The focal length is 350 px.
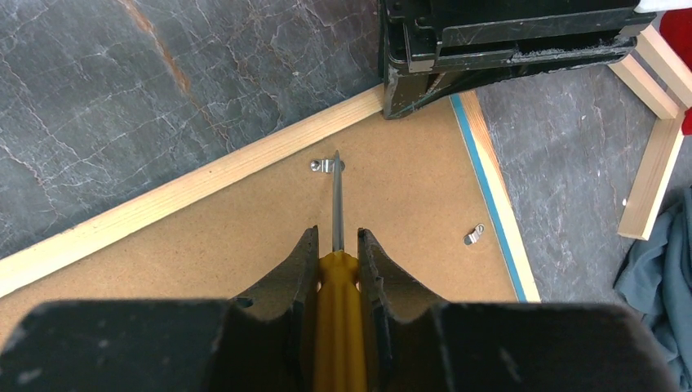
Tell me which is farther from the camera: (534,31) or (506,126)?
(506,126)

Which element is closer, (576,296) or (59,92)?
(59,92)

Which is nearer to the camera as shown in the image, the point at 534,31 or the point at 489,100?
the point at 534,31

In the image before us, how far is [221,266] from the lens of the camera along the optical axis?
20.0cm

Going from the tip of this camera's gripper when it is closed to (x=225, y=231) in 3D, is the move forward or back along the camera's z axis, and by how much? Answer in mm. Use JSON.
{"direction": "forward", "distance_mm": 50}

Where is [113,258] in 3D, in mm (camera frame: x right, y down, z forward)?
(-117, 31, 178)

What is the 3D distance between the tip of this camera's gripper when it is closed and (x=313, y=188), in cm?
7.4

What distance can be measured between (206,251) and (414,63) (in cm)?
14.5

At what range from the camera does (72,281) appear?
17.2 centimetres

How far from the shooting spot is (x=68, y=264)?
171mm

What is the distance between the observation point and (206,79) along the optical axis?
7.69 inches

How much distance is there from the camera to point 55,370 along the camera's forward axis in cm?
3.0

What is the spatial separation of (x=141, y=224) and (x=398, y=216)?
0.153 metres

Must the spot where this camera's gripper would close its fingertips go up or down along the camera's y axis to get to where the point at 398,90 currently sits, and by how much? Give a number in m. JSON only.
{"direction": "up", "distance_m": 0.072}

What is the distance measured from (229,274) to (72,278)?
7.5 cm

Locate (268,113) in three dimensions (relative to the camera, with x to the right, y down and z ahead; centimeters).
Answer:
(-4.5, -5.0, 21.0)

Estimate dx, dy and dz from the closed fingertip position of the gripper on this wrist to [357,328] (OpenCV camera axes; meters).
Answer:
(0.005, 0.020, -0.050)

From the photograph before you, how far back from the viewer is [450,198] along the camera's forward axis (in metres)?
0.257

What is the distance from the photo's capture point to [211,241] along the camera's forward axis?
19.7 cm

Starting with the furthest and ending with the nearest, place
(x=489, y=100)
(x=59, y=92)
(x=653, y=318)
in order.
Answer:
1. (x=653, y=318)
2. (x=489, y=100)
3. (x=59, y=92)

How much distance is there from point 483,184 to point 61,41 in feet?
0.883

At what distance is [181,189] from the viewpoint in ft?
0.607

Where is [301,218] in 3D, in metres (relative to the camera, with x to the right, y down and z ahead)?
(-0.026, 0.013, 0.216)

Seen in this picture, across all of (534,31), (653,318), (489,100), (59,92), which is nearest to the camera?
(534,31)

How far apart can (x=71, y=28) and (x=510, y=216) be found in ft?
0.975

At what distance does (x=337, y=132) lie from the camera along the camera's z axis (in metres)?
0.220
